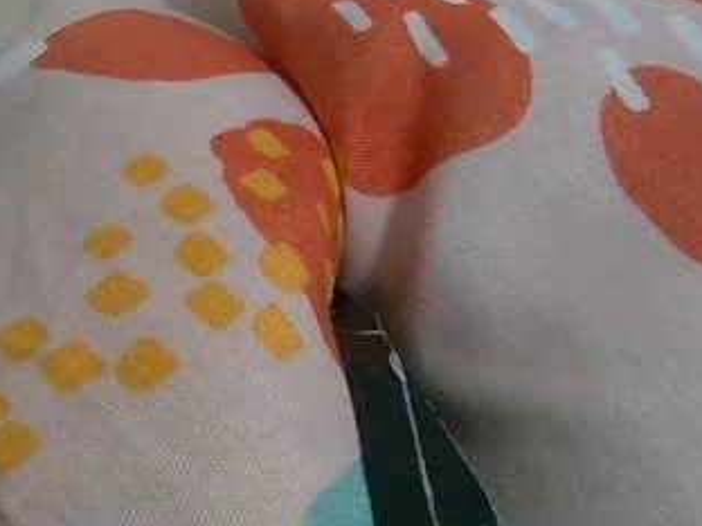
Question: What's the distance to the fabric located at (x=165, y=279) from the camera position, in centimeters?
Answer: 7.6

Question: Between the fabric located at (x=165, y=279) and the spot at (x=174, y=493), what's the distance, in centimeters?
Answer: 1.9

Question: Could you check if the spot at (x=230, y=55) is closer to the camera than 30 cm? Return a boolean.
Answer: True

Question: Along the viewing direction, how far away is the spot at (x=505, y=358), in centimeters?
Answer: 9.1

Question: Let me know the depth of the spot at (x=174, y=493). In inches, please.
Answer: 2.6

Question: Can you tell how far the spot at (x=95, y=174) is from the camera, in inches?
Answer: 3.4

